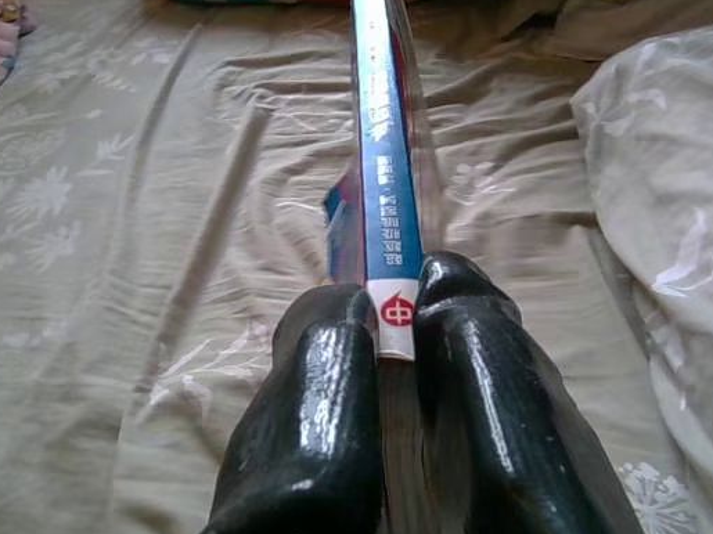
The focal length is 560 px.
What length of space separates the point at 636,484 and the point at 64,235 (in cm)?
60.2

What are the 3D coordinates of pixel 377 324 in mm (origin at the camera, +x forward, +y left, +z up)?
(86, -3, -9)

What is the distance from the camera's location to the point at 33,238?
0.629 metres

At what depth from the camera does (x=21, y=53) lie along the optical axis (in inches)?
37.84

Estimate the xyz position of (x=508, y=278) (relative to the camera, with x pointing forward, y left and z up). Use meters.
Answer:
(0.481, -0.134, -0.011)

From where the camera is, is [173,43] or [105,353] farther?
[173,43]

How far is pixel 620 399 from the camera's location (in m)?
0.377

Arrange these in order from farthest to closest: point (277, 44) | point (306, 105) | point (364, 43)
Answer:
point (277, 44)
point (306, 105)
point (364, 43)

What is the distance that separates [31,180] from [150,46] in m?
0.325

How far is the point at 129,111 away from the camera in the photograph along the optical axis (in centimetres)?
77.9

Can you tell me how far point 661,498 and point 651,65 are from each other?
1.169 ft

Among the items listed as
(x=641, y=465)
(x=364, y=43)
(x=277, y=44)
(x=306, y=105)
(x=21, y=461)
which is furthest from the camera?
(x=277, y=44)

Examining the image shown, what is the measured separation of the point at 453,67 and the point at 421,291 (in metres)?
0.682

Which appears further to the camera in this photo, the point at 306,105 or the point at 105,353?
the point at 306,105

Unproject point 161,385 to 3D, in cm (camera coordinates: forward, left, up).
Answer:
(45.2, 15.9, -9.7)

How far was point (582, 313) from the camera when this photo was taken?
436mm

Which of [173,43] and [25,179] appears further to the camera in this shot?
[173,43]

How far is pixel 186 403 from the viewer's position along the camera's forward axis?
0.434 m

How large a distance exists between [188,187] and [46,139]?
0.933ft

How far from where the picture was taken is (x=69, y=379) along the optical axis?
47.6 cm

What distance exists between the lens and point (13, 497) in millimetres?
413

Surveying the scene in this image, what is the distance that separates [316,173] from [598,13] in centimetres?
39.8

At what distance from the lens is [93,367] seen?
480 mm
